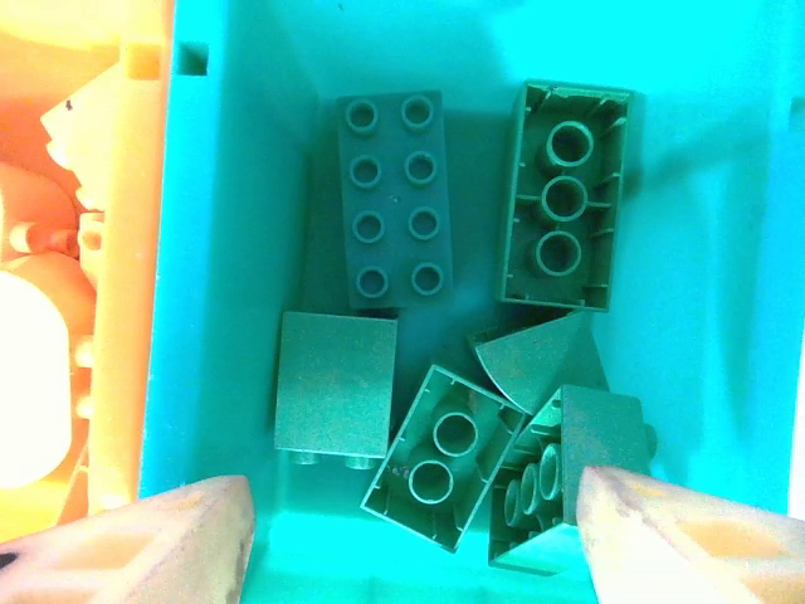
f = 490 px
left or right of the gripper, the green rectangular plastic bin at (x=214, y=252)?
left
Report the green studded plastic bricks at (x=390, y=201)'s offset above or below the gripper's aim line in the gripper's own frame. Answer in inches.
up 1.5
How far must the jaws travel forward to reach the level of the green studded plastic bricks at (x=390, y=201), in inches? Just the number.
3.1
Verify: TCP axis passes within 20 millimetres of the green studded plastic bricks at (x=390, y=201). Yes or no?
No.
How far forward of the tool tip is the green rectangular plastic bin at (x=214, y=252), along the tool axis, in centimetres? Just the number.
1.9
